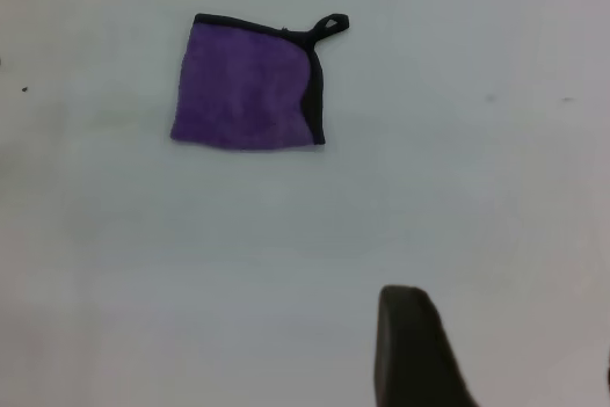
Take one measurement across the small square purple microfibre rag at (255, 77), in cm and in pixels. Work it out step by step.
Actual span ≈ 11.5 cm
Edge pixels: (182, 65), (321, 88)
Apparent span = sqrt((321 - 182)^2 + (88 - 65)^2) = 141 px
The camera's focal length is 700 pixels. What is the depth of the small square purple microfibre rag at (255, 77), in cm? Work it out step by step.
Depth = focal length * actual span / apparent span = 700 * 11.5 / 141 = 57.1 cm
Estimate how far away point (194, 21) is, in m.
0.600
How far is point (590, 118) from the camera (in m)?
0.552
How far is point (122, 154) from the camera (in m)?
0.539
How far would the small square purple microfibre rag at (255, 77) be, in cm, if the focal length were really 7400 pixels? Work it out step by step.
Depth = focal length * actual span / apparent span = 7400 * 11.5 / 141 = 603.5 cm
